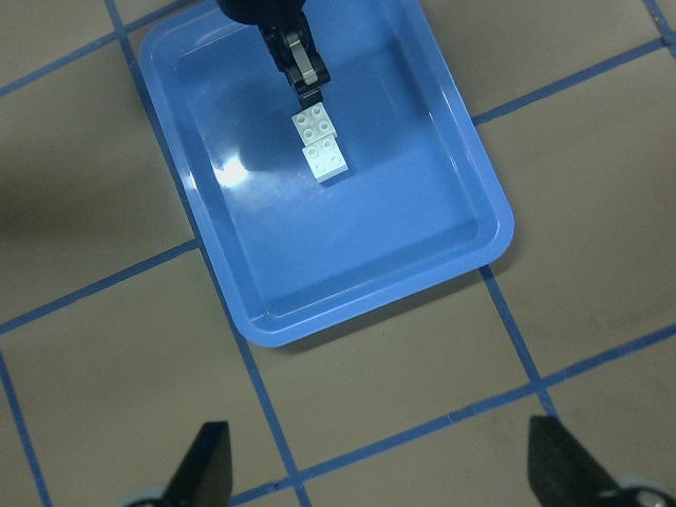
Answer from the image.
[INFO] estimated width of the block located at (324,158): 3.2 centimeters
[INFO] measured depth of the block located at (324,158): 45.8 centimeters
